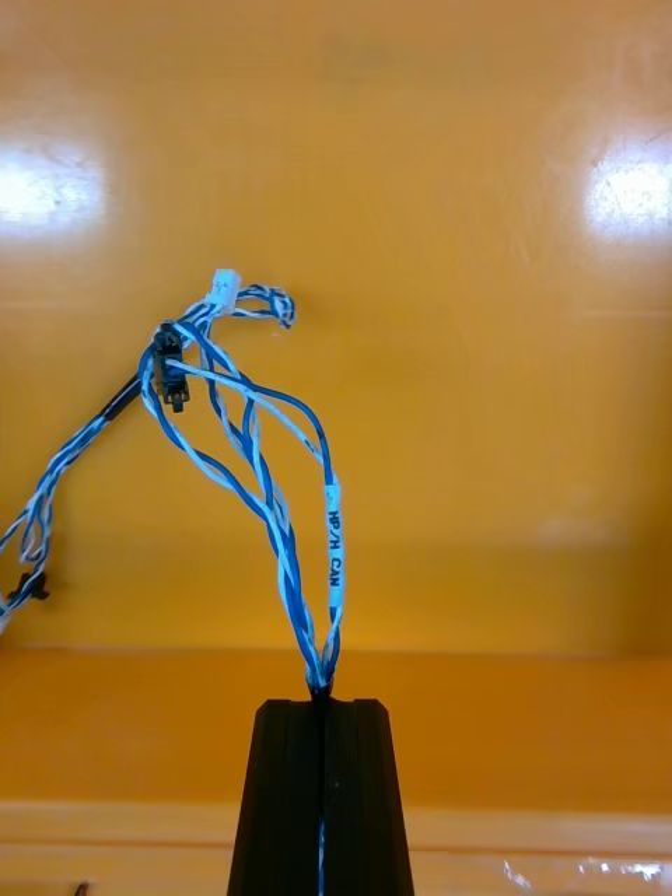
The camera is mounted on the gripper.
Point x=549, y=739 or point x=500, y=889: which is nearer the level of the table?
Point x=549, y=739.

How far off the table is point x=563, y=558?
Approximately 0.0 centimeters.

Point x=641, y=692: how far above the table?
Approximately 1.8 centimeters.

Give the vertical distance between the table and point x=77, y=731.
Approximately 3.8 centimeters.

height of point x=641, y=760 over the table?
Approximately 4.7 centimeters.

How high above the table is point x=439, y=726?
Approximately 3.4 centimeters.

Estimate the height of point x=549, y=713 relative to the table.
Approximately 2.8 centimeters.

